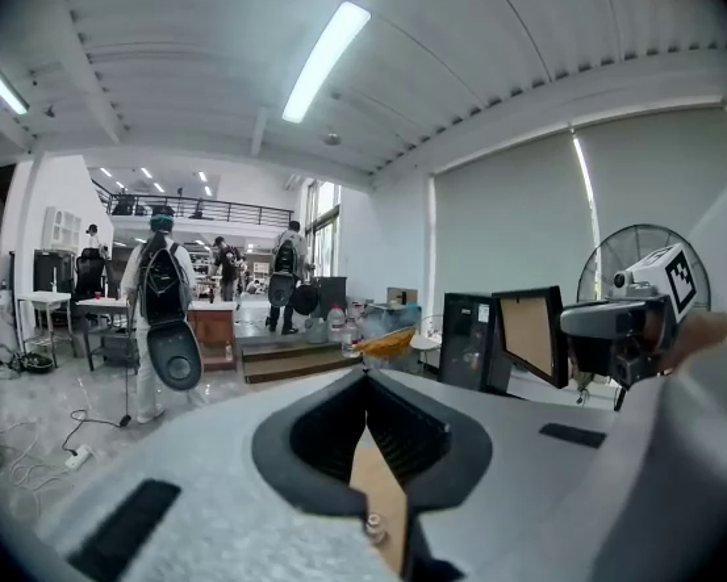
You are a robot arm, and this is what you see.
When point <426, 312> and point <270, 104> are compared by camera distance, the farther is point <426, 312>.
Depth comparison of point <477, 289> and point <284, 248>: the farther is point <284, 248>.
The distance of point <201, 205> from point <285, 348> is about 5.88 m.
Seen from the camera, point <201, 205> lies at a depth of 4.88 m.
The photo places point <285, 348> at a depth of 2.43 m.
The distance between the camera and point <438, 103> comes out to 1.40 m.
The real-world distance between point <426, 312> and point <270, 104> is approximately 2.85 m.
